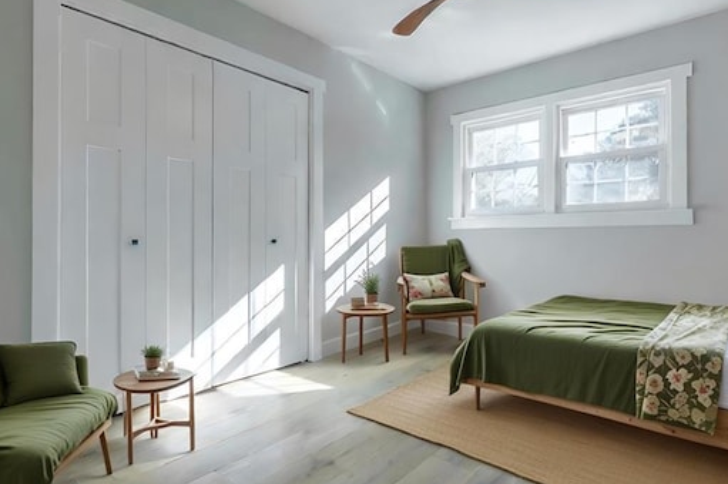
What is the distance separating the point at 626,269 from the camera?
11.6 feet

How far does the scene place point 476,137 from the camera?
179 inches

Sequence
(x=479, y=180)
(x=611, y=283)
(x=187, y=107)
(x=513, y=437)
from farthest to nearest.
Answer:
(x=479, y=180) → (x=611, y=283) → (x=187, y=107) → (x=513, y=437)

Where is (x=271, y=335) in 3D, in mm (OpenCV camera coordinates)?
(-704, 712, 3365)

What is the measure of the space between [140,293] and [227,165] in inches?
39.7

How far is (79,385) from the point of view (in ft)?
6.24

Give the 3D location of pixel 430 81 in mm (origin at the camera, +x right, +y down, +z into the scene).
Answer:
(700, -1668, 4536)

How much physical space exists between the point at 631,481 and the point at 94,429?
2181mm

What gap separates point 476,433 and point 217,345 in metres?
1.77

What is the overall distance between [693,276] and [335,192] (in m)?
2.87

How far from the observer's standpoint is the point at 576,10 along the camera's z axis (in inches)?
122

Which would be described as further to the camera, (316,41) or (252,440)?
(316,41)

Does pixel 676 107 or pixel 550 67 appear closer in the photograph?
pixel 676 107

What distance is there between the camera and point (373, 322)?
4.23 m

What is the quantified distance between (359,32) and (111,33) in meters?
1.76

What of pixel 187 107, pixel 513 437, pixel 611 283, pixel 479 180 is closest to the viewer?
pixel 513 437

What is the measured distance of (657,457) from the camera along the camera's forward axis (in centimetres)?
199

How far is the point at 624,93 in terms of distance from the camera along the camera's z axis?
356cm

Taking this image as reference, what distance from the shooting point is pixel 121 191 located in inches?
99.9

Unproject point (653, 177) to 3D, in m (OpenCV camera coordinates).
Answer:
(2.33, -0.52, 3.46)

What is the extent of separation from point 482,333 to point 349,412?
2.97ft

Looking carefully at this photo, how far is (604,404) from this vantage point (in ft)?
6.91

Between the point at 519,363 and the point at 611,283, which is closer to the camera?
the point at 519,363
